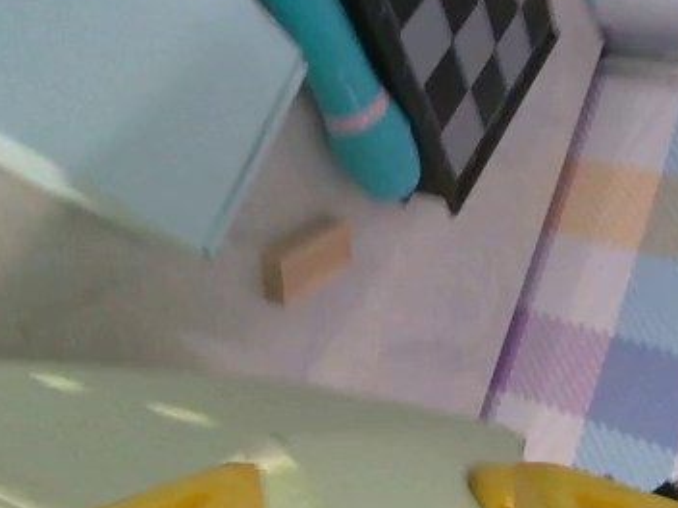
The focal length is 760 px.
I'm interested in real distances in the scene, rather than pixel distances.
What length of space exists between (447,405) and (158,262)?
0.362m

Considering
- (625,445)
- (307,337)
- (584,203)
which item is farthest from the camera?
(584,203)

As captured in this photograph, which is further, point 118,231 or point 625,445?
point 625,445

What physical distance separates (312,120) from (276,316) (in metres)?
0.114

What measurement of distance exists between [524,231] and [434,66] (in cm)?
30.1

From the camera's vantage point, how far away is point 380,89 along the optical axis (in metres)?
0.402

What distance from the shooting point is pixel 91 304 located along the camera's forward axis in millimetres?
337

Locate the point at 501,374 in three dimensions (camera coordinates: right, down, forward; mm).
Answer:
(171, 126, 792)

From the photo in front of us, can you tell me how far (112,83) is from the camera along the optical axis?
0.883 feet

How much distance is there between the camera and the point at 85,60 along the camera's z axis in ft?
0.849

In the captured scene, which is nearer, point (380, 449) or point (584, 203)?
point (380, 449)

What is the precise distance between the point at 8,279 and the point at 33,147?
0.073 meters

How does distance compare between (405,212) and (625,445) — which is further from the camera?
(625,445)

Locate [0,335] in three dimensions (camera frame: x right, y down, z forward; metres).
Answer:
(-0.133, 0.032, 0.306)

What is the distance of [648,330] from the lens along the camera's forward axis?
72.9cm

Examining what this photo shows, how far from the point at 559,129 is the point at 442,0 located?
328 mm

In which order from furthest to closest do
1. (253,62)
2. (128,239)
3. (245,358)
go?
(245,358) → (128,239) → (253,62)

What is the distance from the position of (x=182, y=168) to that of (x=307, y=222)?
0.476 ft

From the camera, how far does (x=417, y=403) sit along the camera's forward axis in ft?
1.977

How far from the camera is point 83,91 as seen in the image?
0.857 feet

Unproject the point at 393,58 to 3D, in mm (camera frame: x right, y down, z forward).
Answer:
(30, -105, 400)

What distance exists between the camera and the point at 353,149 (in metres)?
0.413

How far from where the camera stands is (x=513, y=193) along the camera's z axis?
2.155ft
